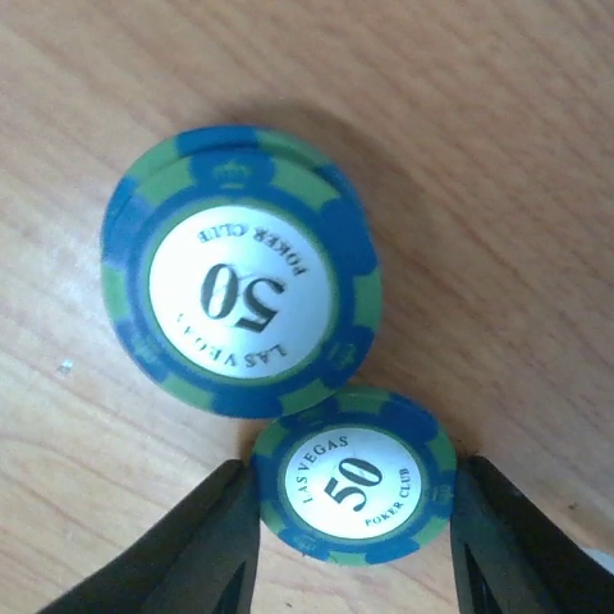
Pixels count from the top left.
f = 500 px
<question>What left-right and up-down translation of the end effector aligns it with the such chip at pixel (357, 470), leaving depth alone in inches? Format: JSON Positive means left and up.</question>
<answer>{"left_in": 0.0, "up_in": 0.4}</answer>
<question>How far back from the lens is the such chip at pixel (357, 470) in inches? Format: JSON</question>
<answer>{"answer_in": 3.4}</answer>
